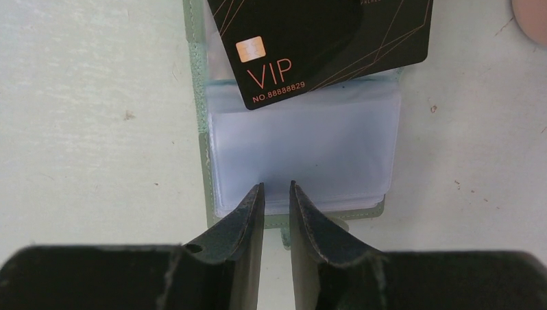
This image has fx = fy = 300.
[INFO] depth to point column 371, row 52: 13 cm
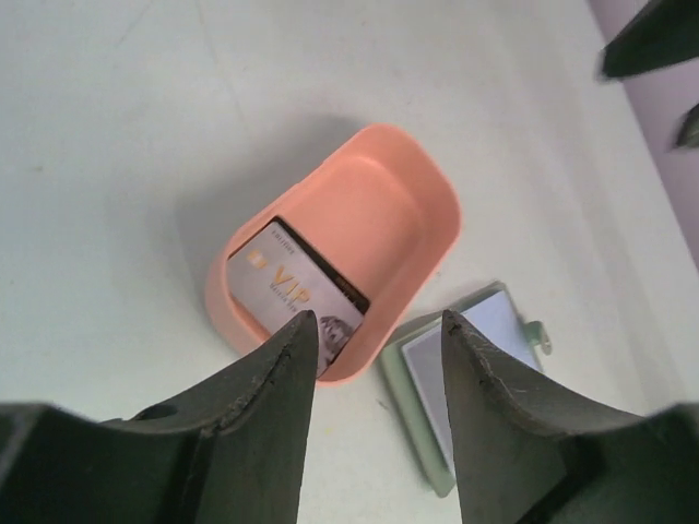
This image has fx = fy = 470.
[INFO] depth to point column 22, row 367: 22 cm
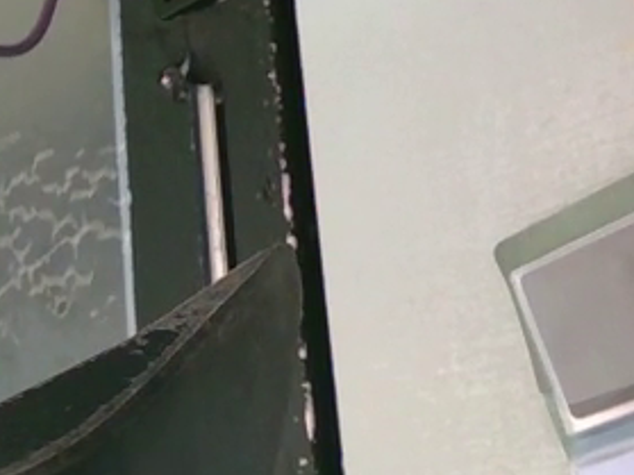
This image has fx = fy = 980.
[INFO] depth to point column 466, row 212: 38 cm
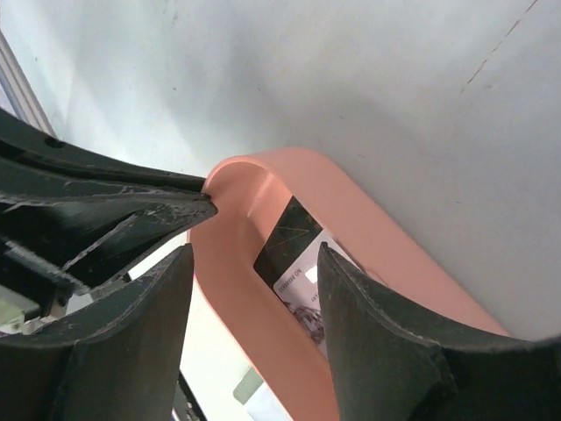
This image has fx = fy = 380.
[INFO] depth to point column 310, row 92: 18 cm
